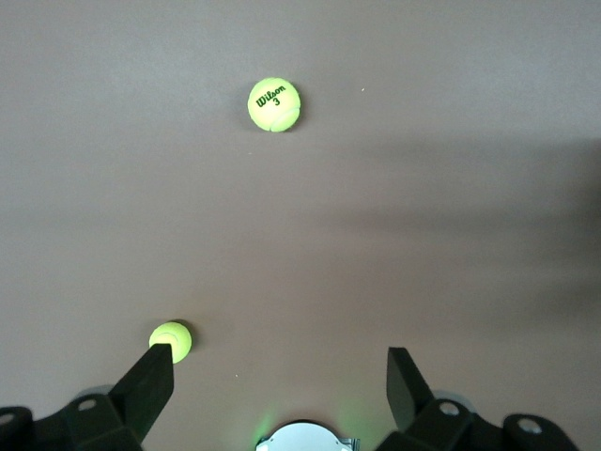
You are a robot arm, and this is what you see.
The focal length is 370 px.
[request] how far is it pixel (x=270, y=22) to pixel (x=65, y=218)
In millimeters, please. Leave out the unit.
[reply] 437
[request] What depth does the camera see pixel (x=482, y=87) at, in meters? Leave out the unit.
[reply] 0.498
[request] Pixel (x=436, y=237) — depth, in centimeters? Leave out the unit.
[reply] 56.9
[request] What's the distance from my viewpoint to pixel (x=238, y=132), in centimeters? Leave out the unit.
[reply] 52.8
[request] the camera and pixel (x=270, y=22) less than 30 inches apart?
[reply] yes
